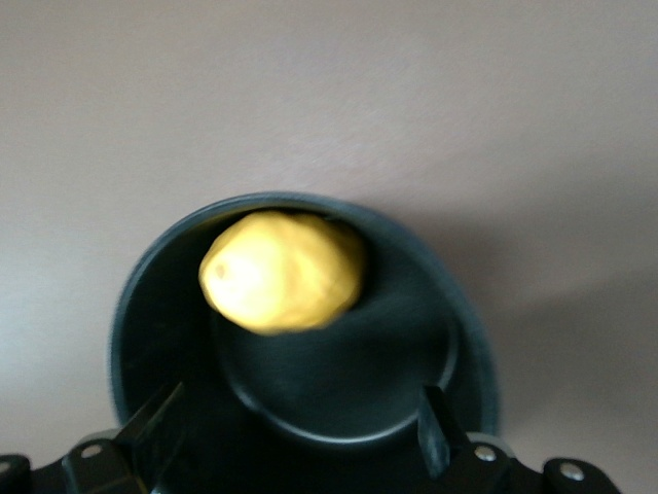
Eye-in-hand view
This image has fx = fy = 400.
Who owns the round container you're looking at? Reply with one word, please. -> Unknown
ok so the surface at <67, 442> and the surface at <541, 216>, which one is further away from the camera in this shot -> The surface at <67, 442>, it's more distant.
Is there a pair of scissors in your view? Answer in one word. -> No
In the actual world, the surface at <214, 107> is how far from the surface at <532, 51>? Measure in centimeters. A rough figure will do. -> My estimate is 18 centimetres.
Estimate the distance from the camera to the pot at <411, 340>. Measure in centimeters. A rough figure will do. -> About 22 centimetres from the camera.
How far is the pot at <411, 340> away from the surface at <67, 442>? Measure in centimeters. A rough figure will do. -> About 28 centimetres.
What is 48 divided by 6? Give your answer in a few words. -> It is eight
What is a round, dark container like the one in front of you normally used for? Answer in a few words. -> Holding or cooking food
